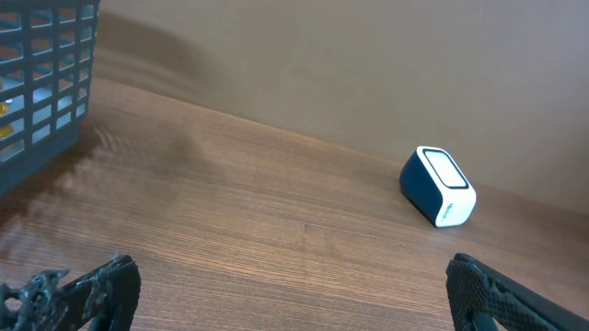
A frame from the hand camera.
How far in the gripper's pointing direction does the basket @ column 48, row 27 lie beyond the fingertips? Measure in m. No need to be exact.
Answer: Approx. 0.21 meters.
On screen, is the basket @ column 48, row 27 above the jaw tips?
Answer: Yes.
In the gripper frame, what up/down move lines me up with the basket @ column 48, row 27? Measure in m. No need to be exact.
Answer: Up 0.07 meters.
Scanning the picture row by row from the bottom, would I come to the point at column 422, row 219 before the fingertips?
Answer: No.
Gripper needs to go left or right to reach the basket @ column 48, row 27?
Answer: Left.
